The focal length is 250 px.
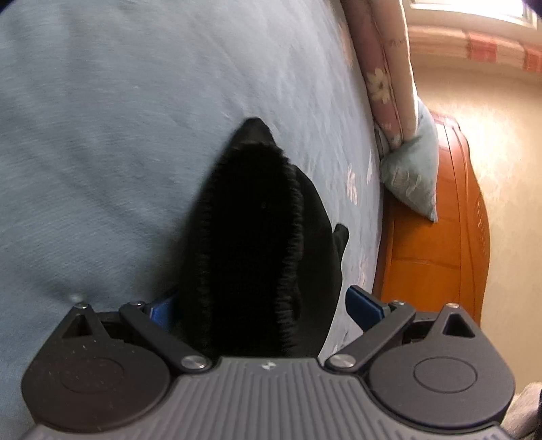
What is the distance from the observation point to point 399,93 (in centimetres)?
79.5

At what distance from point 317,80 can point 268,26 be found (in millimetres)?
146

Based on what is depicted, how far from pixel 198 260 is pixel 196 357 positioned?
6.1cm

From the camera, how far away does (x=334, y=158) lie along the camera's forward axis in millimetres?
411

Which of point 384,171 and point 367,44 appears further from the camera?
point 384,171

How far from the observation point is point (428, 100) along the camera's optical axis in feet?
5.326

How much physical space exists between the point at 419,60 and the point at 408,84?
1669 millimetres

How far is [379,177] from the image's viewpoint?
1053 millimetres

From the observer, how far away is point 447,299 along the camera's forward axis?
956 mm

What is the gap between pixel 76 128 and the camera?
0.078 metres

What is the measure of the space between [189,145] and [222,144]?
3.2 centimetres

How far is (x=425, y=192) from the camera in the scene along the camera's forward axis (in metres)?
1.069

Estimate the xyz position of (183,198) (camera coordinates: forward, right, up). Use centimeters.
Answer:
(13.9, -4.9, 1.7)

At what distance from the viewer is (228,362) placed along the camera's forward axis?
6.2 cm

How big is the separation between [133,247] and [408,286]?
3.964ft

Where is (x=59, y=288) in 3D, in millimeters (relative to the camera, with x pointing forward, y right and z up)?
(78, -89, -26)

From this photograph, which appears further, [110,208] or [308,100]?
[308,100]

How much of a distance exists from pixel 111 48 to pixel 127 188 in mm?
74

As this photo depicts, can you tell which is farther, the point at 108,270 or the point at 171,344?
the point at 108,270

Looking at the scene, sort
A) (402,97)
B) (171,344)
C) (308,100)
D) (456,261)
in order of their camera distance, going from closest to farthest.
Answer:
1. (171,344)
2. (308,100)
3. (402,97)
4. (456,261)

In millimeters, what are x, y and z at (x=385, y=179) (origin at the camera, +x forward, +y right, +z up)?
(1063, 541, 223)

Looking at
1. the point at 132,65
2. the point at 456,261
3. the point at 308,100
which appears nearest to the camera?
the point at 132,65

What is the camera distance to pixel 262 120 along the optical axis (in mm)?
207
